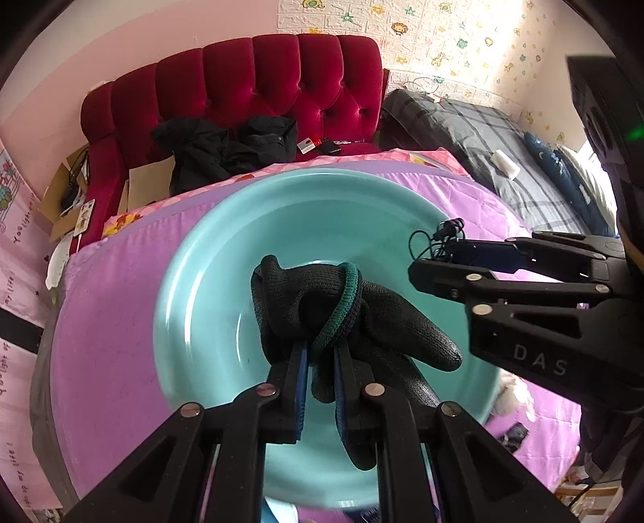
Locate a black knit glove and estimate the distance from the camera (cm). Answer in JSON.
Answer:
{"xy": [318, 297], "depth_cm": 11.4}

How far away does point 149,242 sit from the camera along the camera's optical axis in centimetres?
27.4

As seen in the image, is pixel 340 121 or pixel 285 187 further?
pixel 340 121

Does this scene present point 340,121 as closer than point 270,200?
No

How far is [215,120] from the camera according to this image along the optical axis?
721 millimetres

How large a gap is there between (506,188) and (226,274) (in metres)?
1.03

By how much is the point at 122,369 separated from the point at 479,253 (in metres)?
0.35

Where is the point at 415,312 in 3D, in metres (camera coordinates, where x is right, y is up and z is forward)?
(0.051, -0.018, 0.122)

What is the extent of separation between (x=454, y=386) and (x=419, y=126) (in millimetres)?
1139

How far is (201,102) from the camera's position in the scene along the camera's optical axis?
65.2cm

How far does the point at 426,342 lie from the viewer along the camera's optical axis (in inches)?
4.42

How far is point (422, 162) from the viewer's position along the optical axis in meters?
0.41

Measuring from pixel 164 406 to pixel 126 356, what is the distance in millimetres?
75

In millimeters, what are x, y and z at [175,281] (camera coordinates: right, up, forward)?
(-106, -2, 163)

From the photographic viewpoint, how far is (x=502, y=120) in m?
1.07

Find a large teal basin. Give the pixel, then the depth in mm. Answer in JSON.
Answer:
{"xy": [209, 289], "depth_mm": 195}

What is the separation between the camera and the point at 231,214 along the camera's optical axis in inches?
7.80

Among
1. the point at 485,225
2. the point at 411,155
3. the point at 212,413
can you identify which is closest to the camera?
the point at 212,413

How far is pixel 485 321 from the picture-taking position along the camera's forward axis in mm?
66
